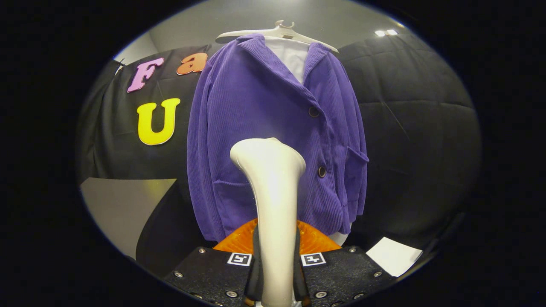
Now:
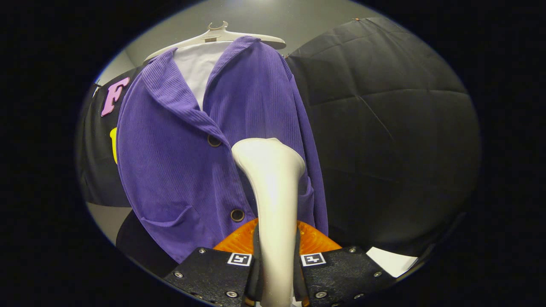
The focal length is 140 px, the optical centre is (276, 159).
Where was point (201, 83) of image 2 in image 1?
[295, 71]
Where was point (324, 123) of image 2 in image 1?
hidden
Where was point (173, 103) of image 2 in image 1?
[287, 79]
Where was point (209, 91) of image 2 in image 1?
[308, 79]
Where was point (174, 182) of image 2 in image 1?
hidden
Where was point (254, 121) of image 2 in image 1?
[337, 106]
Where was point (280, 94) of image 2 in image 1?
[346, 93]
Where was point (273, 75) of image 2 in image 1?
[341, 78]
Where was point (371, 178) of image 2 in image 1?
[389, 171]
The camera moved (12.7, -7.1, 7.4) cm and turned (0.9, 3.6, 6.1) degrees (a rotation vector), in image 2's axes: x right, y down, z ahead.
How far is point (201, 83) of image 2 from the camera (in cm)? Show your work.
In image 1: (295, 71)
Lens distortion: too large to triangulate
Depth ≈ 17.4 cm
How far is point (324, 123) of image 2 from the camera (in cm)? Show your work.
In image 1: hidden, so can't triangulate
Depth ≈ 65.2 cm
